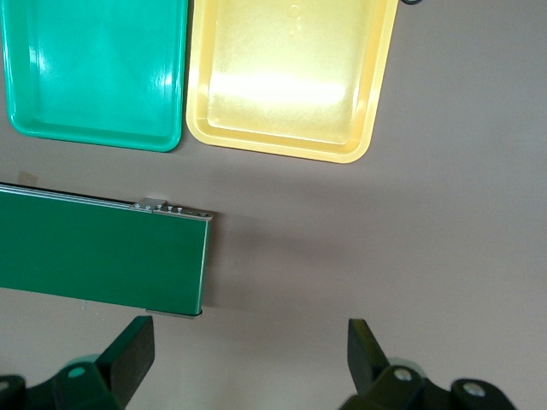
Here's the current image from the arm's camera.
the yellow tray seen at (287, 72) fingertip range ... 405 mm
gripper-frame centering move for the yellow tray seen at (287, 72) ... right 31 mm / up 216 mm
